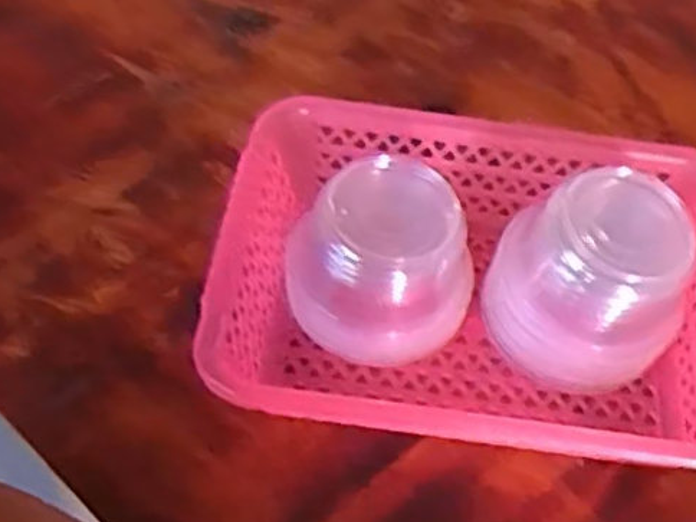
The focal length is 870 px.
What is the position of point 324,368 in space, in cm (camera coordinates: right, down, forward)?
(-1.4, 6.6, 53.4)

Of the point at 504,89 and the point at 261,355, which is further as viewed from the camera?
the point at 504,89

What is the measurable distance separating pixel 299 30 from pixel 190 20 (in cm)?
8.9

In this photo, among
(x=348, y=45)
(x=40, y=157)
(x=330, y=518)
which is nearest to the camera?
(x=330, y=518)

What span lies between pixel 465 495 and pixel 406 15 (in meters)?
0.387

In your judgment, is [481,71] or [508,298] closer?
[508,298]

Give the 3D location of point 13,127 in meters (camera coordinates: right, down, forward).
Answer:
(-0.243, -0.097, 0.642)

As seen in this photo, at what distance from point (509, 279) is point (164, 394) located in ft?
0.724

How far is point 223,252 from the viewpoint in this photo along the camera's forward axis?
19.14 inches

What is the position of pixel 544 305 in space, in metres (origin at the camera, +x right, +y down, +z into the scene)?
(0.118, 0.027, 0.519)

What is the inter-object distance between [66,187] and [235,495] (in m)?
0.256

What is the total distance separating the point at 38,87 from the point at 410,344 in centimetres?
35.6

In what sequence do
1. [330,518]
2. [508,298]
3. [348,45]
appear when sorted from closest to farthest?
[330,518] < [508,298] < [348,45]

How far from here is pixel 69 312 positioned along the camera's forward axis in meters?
0.562

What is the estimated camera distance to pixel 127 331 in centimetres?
54.8

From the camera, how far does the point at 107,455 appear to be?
0.501m

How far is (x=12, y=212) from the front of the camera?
0.594m

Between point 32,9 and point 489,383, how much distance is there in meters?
0.475

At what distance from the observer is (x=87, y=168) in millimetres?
627

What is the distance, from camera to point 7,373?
1.768ft

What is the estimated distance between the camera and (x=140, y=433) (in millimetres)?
502

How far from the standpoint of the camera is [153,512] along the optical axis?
1.575ft

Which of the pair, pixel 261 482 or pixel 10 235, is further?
pixel 10 235
